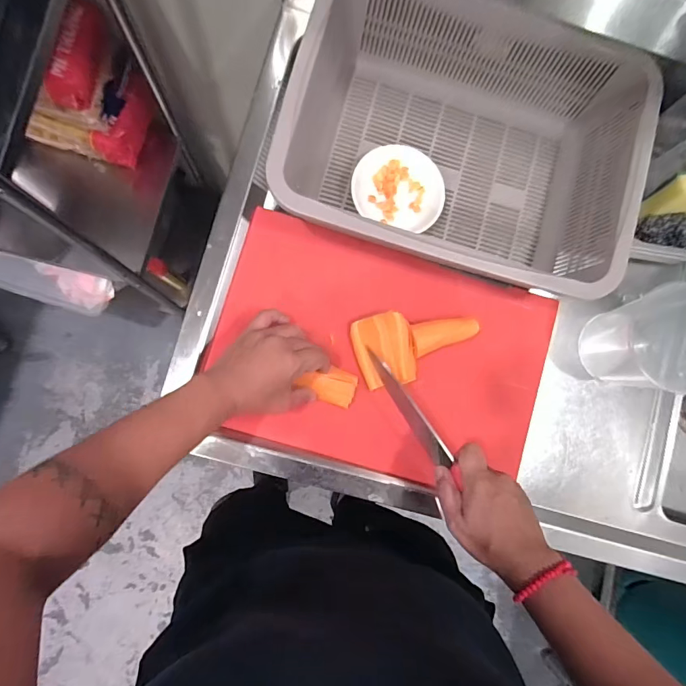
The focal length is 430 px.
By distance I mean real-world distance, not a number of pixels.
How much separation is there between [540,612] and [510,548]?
2.03 inches

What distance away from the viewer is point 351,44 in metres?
0.530

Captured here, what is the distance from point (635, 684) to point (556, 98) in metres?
0.605

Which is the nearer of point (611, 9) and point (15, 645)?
point (15, 645)

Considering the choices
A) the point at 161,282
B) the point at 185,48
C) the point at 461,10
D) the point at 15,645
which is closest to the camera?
the point at 15,645

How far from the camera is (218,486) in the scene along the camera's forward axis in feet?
4.004

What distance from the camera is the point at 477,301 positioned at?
0.517m

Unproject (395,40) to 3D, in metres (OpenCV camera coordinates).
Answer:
(0.063, -0.362, 0.535)

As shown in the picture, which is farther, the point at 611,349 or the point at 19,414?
the point at 19,414

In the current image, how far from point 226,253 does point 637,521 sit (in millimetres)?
599

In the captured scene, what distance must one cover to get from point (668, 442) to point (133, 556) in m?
1.296

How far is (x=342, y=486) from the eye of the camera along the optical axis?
0.490m

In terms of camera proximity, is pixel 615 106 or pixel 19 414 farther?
pixel 19 414

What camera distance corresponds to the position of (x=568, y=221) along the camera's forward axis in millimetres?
541

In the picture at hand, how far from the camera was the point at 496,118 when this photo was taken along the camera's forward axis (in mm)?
571

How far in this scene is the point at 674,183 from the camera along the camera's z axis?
1.602 feet

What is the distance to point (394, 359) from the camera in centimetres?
48.8

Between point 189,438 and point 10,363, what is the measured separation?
114.8 cm

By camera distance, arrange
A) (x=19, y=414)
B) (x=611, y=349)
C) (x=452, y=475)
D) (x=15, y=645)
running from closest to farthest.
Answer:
(x=15, y=645), (x=452, y=475), (x=611, y=349), (x=19, y=414)

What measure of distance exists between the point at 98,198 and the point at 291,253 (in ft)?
2.829

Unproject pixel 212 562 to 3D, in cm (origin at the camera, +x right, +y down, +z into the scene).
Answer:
(-16.2, 27.5, 51.6)

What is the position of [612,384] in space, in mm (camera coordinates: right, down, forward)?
(338, 53, 536)

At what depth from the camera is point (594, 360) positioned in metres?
0.546
